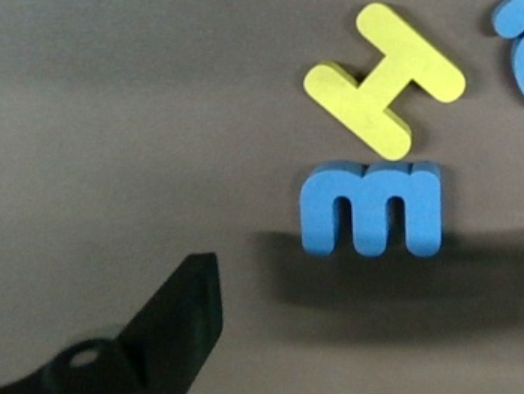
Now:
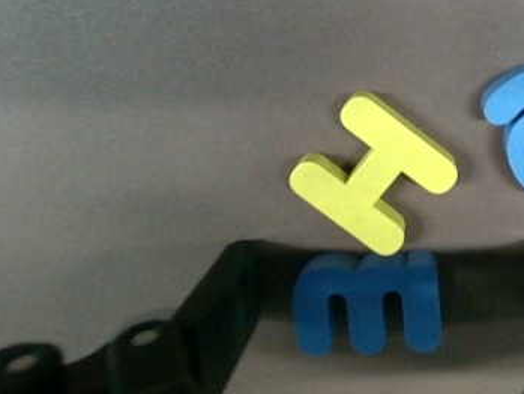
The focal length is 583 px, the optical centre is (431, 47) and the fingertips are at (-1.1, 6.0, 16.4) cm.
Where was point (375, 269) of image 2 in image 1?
[381, 175]
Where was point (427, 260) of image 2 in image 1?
[430, 169]
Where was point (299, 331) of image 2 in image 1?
[304, 231]
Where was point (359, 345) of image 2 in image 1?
[361, 247]
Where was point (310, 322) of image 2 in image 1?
[315, 222]
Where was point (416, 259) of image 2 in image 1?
[420, 168]
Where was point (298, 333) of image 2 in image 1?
[303, 233]
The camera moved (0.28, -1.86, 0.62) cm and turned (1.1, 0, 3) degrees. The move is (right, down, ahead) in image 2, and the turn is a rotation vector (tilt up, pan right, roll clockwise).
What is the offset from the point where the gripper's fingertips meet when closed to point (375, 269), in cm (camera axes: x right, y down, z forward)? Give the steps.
Same point in image 1: (381, 175)
Lens distortion: small
Corrected for the turn = (381, 175) rotated by (-1.1, 0, -3) degrees = (388, 189)
Disparity in y = 189 − 269 = -80 px
Pixels from centre = 189 − 47 = 142 px
Depth = (focal length × move down − pixels from centre × move ahead) / disparity = (583 × (-1.86) − 142 × 0.62) / (-80) = (-1084.38 − 88.04) / (-80) = -1172.42 / (-80) = 14.7 cm
Right of the camera = (x − centre x) × depth / focal length = (375 − 431) × 14.7 / 583 = -1.4 cm
Down from the camera = (y − centre y) × depth / focal length = (269 − 47) × 14.7 / 583 = 5.6 cm
Offset = (right, down, depth) − fingertips = (-1.4, 5.6, 14.7) − (-1.1, 6.0, 16.4) = (-0.3, -0.4, -1.7) cm
Would the fingertips close on that exact spot? yes
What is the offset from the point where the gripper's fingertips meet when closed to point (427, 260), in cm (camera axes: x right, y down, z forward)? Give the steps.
Same point in image 1: (430, 169)
Lens distortion: small
Corrected for the turn = (430, 169) rotated by (-1.1, 0, -3) degrees = (437, 181)
Disparity in y = 181 − 260 = -79 px
Pixels from centre = 181 − 47 = 134 px
Depth = (focal length × move down − pixels from centre × move ahead) / disparity = (583 × (-1.86) − 134 × 0.62) / (-79) = (-1084.38 − 83.08) / (-79) = -1167.46 / (-79) = 14.8 cm
Right of the camera = (x − centre x) × depth / focal length = (427 − 431) × 14.8 / 583 = -0.1 cm
Down from the camera = (y − centre y) × depth / focal length = (260 − 47) × 14.8 / 583 = 5.4 cm
Offset = (right, down, depth) − fingertips = (-0.1, 5.4, 14.8) − (-1.1, 6.0, 16.4) = (1.0, -0.6, -1.6) cm
Would the fingertips close on that exact spot? yes
